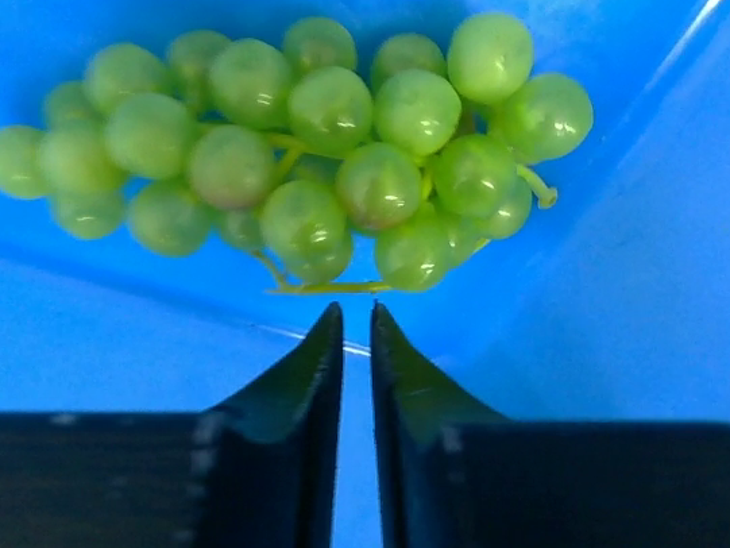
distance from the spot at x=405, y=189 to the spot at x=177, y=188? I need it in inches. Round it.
2in

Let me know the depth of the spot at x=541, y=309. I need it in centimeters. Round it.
17cm

